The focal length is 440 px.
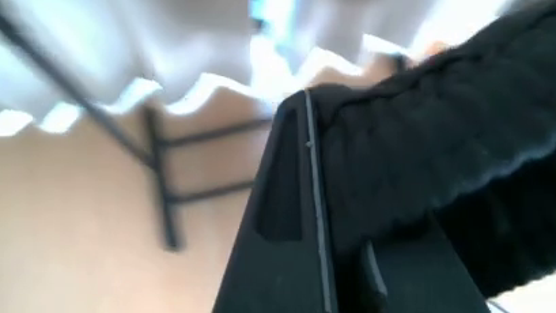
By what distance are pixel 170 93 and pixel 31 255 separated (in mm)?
543

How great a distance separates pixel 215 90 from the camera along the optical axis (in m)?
1.30

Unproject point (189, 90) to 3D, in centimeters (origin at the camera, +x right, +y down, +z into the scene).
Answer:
(-24.8, -18.7, 124.7)

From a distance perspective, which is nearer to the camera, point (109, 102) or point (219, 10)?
point (219, 10)

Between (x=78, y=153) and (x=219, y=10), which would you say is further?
(x=78, y=153)

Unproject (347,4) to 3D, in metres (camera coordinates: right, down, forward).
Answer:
(0.163, -0.358, 1.022)

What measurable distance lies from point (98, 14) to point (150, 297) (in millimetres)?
693

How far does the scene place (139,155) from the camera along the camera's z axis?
1016 millimetres

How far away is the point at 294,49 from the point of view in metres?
1.10

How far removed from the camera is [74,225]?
3.904 ft

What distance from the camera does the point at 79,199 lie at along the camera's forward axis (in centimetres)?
120.9

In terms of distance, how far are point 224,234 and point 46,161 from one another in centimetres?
53.3

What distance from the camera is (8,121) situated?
49.72 inches

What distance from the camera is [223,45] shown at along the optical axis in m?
1.08

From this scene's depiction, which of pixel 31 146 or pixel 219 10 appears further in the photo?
pixel 31 146

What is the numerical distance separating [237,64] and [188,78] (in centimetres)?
13.7

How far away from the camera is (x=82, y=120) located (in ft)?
4.17

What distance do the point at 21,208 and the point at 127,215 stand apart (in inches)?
11.04

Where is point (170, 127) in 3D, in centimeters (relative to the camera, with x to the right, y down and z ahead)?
(-30.3, -8.5, 126.4)

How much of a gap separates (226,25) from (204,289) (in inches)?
25.86

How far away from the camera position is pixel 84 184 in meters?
1.22
